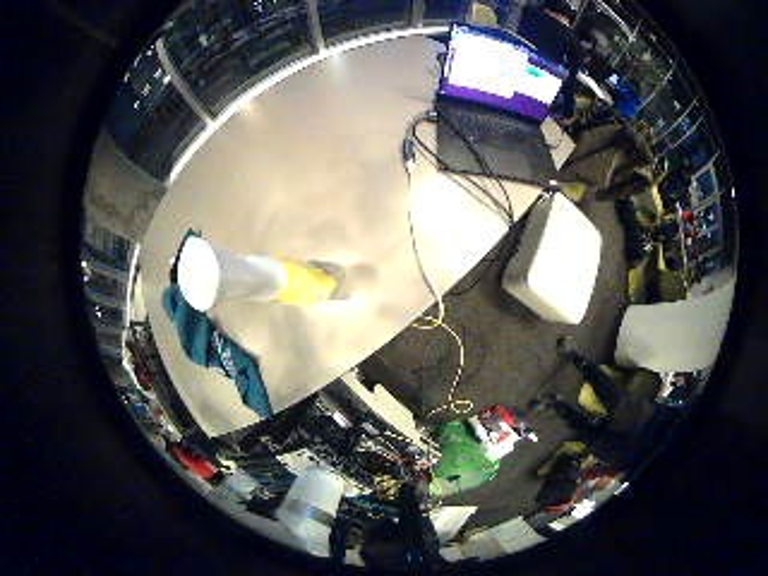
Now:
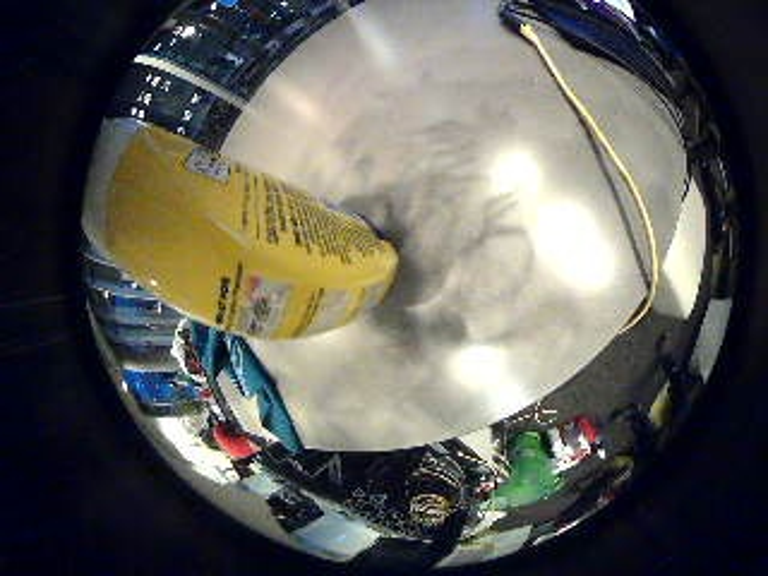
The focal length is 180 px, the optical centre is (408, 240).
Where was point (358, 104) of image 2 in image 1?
[313, 202]
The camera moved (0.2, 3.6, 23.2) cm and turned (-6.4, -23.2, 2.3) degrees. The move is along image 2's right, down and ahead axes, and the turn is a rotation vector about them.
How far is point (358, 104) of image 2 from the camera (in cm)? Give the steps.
Same point in image 1: (313, 202)
Lens distortion: too large to triangulate
Depth ≈ 17.2 cm
